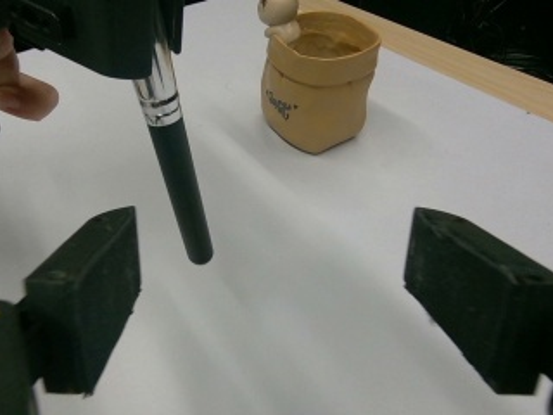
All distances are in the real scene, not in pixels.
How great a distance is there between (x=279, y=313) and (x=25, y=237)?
169mm

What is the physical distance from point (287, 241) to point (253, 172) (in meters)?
0.07

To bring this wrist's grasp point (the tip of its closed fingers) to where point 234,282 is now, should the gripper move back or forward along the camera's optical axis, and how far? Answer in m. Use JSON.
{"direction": "forward", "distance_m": 0.098}

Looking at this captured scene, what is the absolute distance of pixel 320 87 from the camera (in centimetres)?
24.6

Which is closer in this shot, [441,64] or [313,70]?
[313,70]

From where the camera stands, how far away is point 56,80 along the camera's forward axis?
362 mm

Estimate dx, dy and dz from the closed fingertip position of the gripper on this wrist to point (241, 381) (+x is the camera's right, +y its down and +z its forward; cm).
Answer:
(-1.5, 7.5, 6.2)

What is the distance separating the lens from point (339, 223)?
243 millimetres

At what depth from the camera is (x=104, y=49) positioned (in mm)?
91

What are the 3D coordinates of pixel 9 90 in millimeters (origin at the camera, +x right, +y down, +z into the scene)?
(-128, -56, 167)

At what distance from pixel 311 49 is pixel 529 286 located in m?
0.25

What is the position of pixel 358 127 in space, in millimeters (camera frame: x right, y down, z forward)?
(61, -60, 288)

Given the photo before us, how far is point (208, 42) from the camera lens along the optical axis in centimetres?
42.0

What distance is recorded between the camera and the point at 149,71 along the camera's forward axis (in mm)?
102

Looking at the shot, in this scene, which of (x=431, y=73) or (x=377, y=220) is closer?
(x=377, y=220)

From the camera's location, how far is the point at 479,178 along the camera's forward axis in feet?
0.90

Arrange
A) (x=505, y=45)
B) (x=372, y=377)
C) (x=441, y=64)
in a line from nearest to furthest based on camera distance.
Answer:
(x=372, y=377)
(x=441, y=64)
(x=505, y=45)

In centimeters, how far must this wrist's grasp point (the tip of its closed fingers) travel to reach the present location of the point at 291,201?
14.3

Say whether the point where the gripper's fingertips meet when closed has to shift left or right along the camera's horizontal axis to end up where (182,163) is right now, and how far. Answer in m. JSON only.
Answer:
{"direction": "left", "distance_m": 0.033}

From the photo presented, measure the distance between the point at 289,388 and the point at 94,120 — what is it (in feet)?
0.89

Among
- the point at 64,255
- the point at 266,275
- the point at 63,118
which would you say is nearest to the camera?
the point at 64,255

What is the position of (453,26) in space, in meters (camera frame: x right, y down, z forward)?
(0.698, -0.717, 1.552)

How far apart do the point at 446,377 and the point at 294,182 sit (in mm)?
145

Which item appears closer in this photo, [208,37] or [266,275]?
[266,275]

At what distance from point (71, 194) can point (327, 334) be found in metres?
0.20

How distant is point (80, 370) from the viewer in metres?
0.06

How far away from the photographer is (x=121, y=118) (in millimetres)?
318
